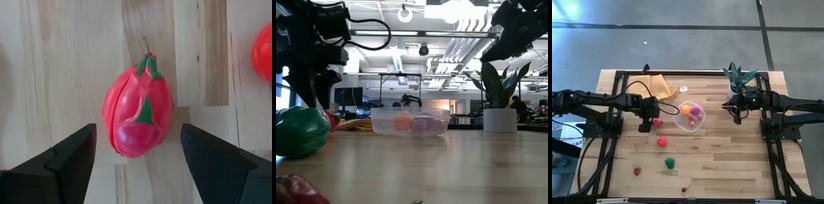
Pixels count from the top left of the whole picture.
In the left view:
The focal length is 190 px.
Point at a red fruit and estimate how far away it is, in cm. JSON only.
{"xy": [137, 115], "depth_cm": 11.1}
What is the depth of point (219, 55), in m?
0.151
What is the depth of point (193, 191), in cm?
15.4
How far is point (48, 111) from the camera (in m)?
0.154
